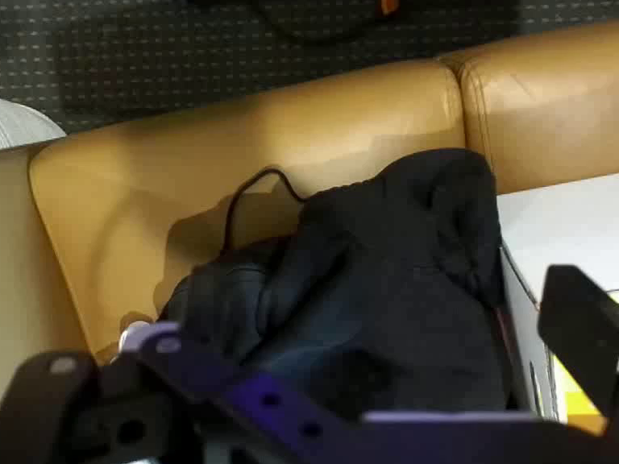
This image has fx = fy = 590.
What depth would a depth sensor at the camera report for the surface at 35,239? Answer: 0.75 m
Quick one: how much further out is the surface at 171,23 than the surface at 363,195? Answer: 0.47 m
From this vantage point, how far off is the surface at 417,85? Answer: 0.77 m
